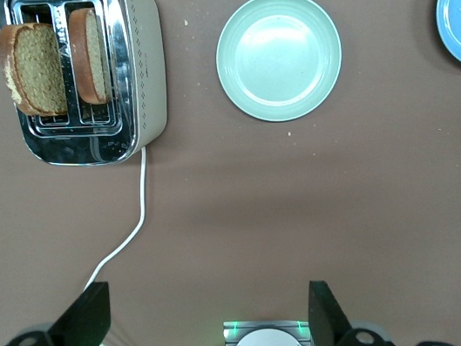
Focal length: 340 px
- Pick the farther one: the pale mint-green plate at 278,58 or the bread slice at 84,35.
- The pale mint-green plate.
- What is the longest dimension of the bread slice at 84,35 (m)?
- 0.101 meters.
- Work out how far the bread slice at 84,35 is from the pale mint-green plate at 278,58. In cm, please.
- 30.9 centimeters.
